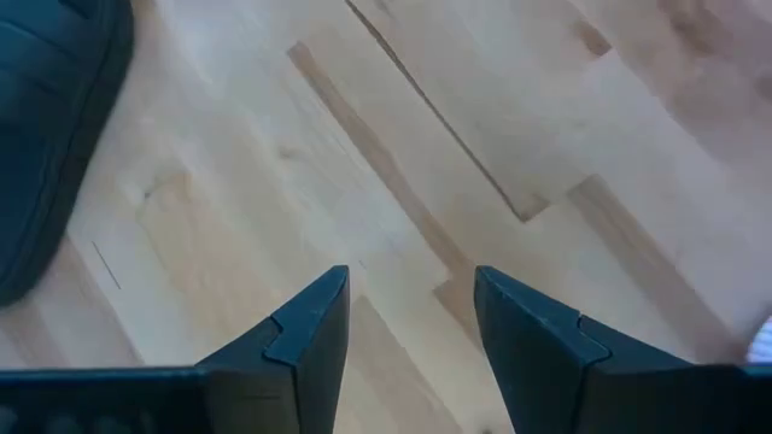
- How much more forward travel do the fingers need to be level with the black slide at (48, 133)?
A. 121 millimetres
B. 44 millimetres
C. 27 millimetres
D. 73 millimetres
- A
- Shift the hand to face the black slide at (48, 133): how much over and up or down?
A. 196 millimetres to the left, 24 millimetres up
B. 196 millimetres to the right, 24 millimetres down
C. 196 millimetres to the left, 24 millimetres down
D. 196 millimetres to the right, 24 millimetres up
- A
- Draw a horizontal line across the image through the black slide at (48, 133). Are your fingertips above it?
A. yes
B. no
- B
